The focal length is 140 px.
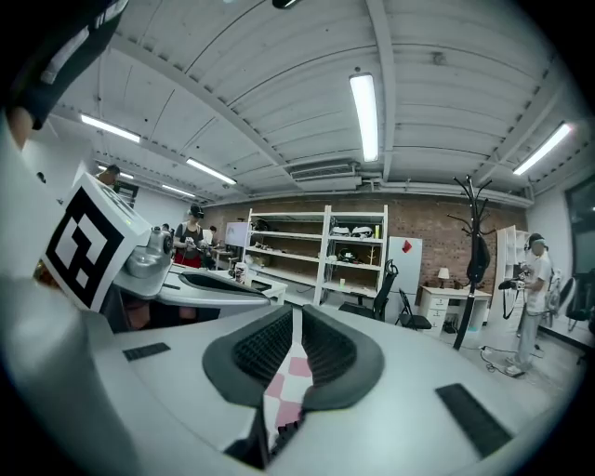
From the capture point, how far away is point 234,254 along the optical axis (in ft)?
13.524

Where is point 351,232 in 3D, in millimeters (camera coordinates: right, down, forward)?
(974, -69, 2455)

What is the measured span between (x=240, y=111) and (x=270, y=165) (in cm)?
144.5

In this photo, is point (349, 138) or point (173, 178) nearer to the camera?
point (349, 138)

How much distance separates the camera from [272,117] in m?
1.641

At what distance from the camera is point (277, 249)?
3620mm

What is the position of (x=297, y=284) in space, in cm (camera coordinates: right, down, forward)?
(-2.3, 112.2, 317.4)

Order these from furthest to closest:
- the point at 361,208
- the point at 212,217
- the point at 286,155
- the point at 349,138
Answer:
the point at 212,217, the point at 361,208, the point at 286,155, the point at 349,138

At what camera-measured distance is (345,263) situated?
2.225 m

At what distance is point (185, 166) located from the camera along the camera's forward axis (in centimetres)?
279.9

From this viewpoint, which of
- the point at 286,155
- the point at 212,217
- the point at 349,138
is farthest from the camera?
the point at 212,217

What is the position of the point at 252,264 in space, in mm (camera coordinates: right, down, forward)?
(-1141, 696, 3399)

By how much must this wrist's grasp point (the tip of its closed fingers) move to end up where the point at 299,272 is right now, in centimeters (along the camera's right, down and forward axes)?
(4.9, 79.5, 313.2)

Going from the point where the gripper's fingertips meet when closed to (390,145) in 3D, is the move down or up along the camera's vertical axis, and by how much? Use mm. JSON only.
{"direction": "up", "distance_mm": 1321}

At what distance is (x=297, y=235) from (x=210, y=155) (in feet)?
8.711

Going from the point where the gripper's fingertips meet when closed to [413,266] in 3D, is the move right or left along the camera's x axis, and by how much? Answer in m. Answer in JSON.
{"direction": "right", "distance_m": 1.768}

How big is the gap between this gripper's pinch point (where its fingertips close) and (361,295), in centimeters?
216.5

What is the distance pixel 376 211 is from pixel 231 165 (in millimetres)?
3463

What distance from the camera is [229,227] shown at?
13.560ft

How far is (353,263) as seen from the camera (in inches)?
85.95

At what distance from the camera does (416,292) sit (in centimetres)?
171.3

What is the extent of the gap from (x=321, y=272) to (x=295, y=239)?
1268mm

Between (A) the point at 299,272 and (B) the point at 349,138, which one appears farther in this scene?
(A) the point at 299,272

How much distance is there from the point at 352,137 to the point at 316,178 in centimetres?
111.3

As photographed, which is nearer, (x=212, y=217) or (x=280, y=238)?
(x=280, y=238)

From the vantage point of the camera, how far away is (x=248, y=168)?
10.254ft

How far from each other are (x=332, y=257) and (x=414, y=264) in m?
1.332
